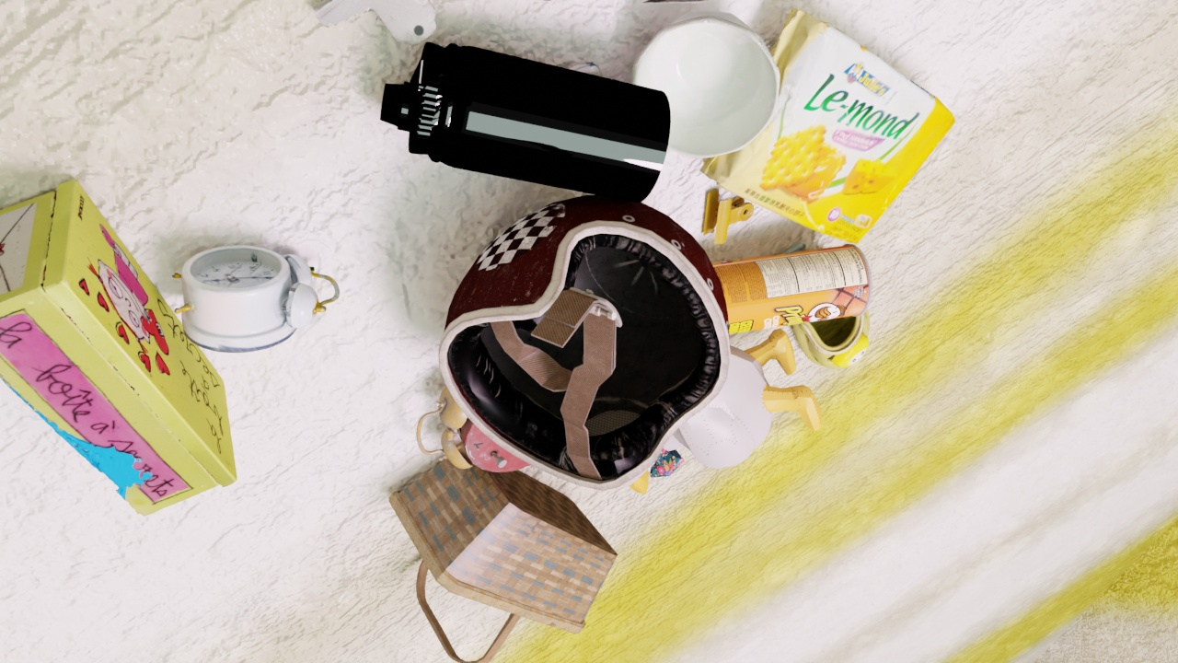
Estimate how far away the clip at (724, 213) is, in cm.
82.4
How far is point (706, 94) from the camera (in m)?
0.649
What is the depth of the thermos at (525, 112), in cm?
61.8
